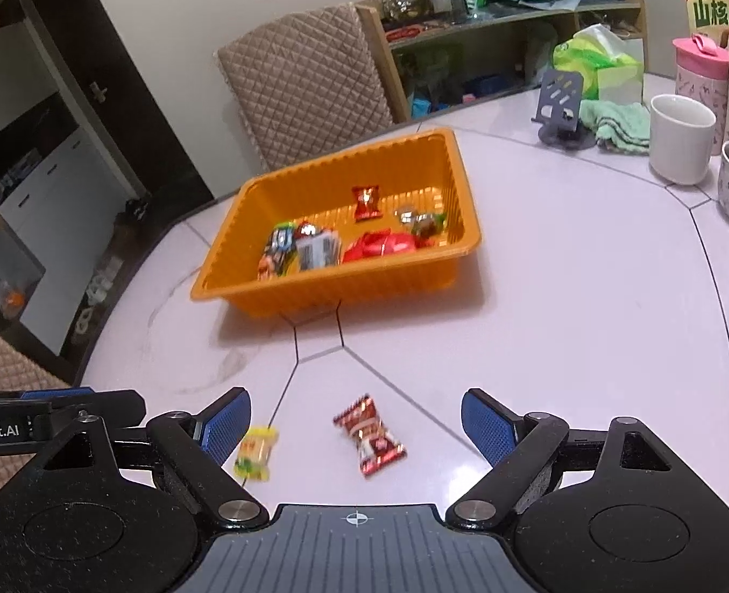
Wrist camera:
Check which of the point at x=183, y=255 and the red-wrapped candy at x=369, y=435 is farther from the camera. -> point at x=183, y=255
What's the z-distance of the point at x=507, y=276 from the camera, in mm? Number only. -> 353
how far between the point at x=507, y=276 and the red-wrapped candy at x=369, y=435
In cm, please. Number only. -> 19.0
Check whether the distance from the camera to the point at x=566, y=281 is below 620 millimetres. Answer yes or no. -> yes
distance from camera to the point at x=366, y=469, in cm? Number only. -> 26.7
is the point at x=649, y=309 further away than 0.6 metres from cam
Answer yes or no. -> no
